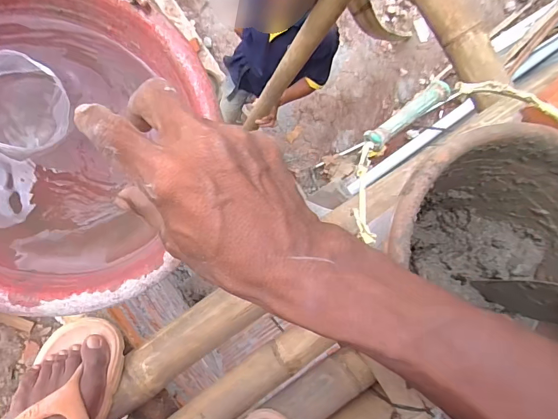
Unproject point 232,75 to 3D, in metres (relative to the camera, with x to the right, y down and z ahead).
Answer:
(-0.226, -0.604, 1.794)

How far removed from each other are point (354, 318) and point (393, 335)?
0.74 inches

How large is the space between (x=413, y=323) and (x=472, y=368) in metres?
0.029

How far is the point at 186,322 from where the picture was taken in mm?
477

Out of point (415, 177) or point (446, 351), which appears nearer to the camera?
point (446, 351)

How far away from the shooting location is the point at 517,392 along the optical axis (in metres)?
0.178

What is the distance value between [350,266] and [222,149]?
0.282ft

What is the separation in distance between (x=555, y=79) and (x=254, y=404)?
1.938ft

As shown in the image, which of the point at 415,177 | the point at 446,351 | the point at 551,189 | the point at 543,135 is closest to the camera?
the point at 446,351

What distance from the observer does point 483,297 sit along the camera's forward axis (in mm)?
471

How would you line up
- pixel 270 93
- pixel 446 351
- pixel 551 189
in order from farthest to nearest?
pixel 270 93 → pixel 551 189 → pixel 446 351

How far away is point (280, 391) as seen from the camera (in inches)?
19.88

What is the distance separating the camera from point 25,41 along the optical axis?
0.287m

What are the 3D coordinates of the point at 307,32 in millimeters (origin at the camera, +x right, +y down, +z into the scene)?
(60, -436, 1020)

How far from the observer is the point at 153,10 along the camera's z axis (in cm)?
28.3

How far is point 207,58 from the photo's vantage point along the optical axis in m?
2.514

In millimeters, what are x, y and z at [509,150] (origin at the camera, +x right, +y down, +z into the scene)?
(207, -52, 396)

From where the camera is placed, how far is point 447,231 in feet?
1.713

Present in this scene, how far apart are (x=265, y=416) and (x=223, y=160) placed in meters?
0.392

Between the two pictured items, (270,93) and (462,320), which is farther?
(270,93)

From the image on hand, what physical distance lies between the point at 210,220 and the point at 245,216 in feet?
0.058

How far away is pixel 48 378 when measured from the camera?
402 millimetres

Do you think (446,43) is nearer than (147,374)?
No
